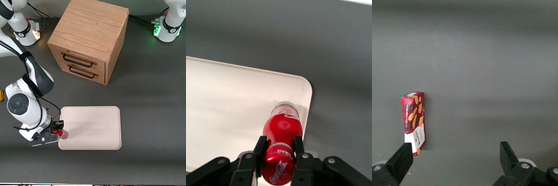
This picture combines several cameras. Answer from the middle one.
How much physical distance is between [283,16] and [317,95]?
0.195 m

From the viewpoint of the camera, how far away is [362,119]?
32.1 cm

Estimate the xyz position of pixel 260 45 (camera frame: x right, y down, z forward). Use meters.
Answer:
(-0.041, -0.109, 0.341)

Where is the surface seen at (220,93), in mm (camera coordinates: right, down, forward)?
(-135, 0, 353)

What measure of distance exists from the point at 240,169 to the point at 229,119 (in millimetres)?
277

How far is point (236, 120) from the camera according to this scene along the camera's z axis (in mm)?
350

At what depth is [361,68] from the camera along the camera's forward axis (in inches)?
12.53

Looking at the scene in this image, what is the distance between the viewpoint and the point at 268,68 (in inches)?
13.40

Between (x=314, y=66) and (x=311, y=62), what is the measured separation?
0.034ft

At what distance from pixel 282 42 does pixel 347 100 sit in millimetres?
194

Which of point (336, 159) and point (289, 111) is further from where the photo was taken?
point (289, 111)

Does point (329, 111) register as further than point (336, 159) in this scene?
Yes

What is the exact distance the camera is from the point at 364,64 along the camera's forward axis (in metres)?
0.317

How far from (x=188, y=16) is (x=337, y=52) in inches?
13.87

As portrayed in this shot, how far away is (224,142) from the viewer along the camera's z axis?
355mm

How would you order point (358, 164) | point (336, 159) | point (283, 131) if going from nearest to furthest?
point (336, 159) → point (283, 131) → point (358, 164)

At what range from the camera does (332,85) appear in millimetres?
326

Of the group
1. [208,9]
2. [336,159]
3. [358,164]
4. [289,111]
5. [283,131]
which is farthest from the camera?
[208,9]

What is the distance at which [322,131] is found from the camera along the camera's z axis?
0.331 metres

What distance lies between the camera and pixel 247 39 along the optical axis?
0.344 m

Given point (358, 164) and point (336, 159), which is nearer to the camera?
point (336, 159)

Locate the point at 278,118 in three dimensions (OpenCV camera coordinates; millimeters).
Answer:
(-1, 30, 178)

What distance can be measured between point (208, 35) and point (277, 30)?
0.161m
